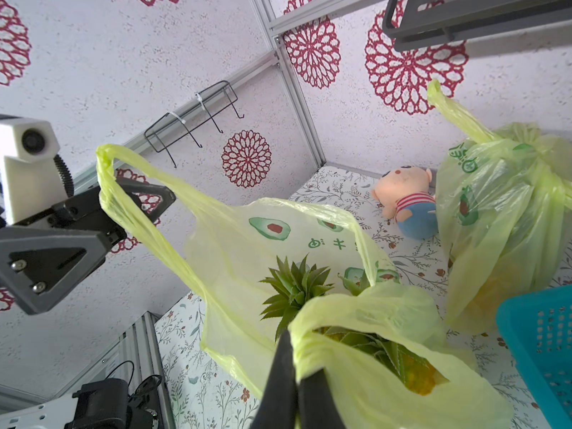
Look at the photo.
Using depth, how far is pixel (568, 78) from pixel (405, 201)?
(A) 169 centimeters
(B) 92 centimeters
(C) 28 centimeters
(D) 50 centimeters
(C)
how far away is pixel (89, 376) from the camera in this shot
(A) 174 centimeters
(B) 68 centimeters
(C) 109 centimeters
(B)
Quick one: pixel (207, 124) or pixel (428, 136), which is farther out from the camera?
(A) pixel (428, 136)
(B) pixel (207, 124)
(B)
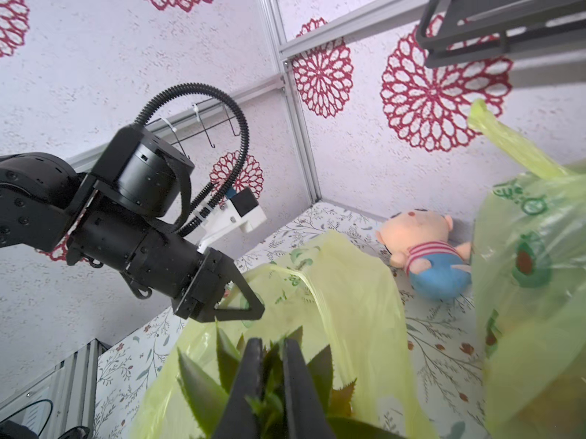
Using depth, how far is pixel (384, 80) from pixel (441, 337)?
(A) 72 centimeters
(B) 45 centimeters
(B)
how far away is pixel (18, 291) from the camera in this shot
(A) 211 centimeters
(B) 101 centimeters
(C) 48 centimeters
(D) 23 centimeters
(C)
Quick one: pixel (384, 80) or pixel (441, 337), which is farther out from the camera?
(A) pixel (441, 337)
(B) pixel (384, 80)
(B)
